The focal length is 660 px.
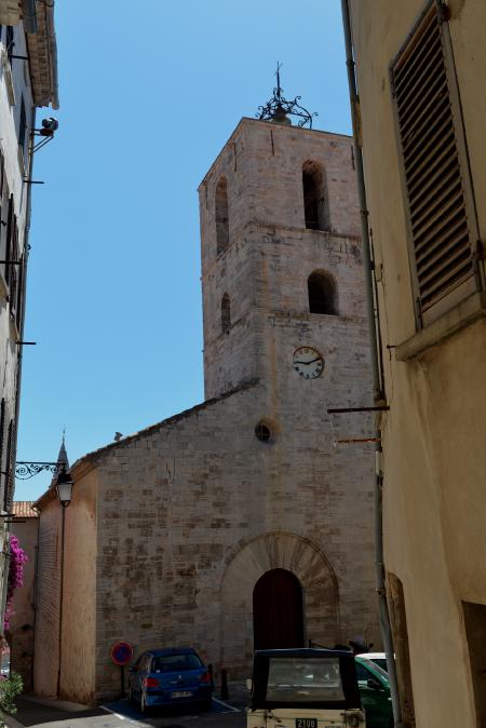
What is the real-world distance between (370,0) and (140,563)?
13.0 meters

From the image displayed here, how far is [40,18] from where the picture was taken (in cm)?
1219

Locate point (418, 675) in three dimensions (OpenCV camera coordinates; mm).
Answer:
(1152, 2046, 4363)

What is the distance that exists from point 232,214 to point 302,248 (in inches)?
111

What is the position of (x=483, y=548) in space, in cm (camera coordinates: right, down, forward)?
(119, 91, 328)

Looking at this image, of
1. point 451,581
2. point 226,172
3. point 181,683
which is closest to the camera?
point 451,581

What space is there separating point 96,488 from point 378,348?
1096cm

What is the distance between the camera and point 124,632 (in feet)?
48.5

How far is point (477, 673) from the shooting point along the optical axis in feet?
11.1

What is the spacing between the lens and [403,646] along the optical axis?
593 cm

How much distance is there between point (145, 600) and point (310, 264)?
1057cm

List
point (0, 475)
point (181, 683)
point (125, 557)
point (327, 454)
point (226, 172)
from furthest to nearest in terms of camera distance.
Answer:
1. point (226, 172)
2. point (327, 454)
3. point (125, 557)
4. point (181, 683)
5. point (0, 475)

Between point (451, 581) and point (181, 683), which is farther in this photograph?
point (181, 683)

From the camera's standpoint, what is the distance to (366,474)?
714 inches

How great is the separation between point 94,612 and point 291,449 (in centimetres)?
632

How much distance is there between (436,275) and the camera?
393 centimetres

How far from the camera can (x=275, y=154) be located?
20922 mm

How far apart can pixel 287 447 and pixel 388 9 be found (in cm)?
1376

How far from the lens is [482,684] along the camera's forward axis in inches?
132

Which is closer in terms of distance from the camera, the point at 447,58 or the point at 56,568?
the point at 447,58

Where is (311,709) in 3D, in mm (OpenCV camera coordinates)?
(803, 4038, 7777)

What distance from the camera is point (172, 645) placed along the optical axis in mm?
15008
